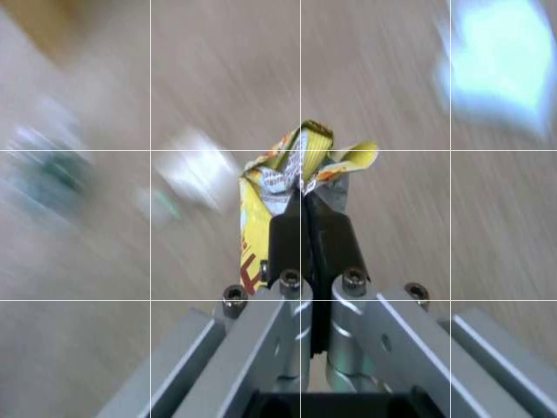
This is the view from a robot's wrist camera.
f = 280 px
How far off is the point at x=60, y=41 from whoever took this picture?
29.3 cm
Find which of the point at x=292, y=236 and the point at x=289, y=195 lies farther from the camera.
The point at x=289, y=195
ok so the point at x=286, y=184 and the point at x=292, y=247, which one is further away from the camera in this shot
The point at x=286, y=184
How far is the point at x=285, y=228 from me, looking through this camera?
11.9 cm
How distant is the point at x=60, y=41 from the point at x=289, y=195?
30.4 cm
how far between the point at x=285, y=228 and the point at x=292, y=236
0.5 cm
